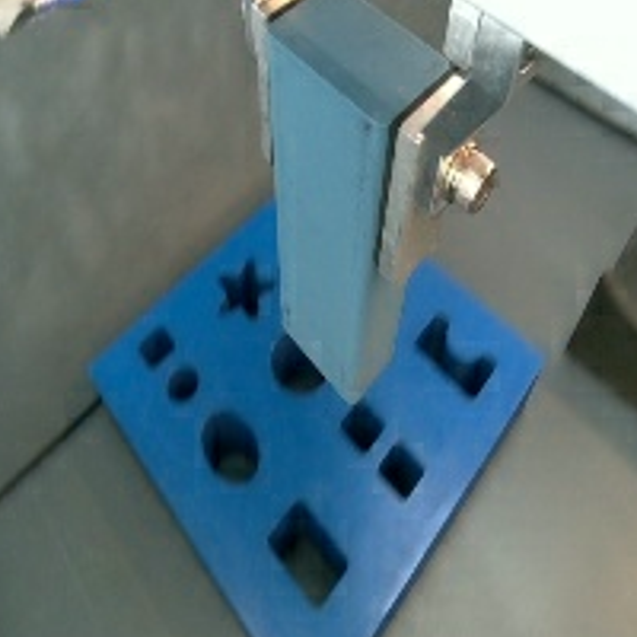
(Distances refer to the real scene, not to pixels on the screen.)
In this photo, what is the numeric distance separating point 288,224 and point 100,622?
0.268m

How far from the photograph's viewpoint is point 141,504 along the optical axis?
0.361m

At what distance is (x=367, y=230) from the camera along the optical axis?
136 mm

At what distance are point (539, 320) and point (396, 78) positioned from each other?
35.3 cm

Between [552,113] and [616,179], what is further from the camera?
[552,113]

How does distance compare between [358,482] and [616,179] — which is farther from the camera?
[616,179]

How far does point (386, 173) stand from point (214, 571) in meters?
0.228

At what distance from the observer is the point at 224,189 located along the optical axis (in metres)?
0.450

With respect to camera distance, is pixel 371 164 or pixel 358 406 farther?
pixel 358 406

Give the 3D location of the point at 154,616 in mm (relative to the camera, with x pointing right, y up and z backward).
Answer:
(-107, -145, -327)

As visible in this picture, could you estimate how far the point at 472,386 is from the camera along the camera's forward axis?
0.376m

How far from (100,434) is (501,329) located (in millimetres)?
309

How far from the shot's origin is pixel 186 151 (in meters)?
0.426

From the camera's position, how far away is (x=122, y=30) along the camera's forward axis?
1.278ft

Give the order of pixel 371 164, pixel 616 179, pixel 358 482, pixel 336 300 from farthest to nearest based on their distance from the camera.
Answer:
pixel 616 179 > pixel 358 482 > pixel 336 300 > pixel 371 164

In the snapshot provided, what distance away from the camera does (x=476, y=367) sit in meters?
0.360

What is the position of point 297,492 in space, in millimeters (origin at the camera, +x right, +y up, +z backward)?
(-13, -80, -311)

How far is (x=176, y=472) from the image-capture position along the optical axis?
31.7 centimetres

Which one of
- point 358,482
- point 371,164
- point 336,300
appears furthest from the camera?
point 358,482

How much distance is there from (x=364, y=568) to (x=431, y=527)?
0.145ft

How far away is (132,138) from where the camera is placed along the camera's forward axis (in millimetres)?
400

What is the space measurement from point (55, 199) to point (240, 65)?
18.4 centimetres

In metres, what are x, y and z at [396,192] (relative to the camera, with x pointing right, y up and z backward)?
(0.019, 0.024, -0.124)
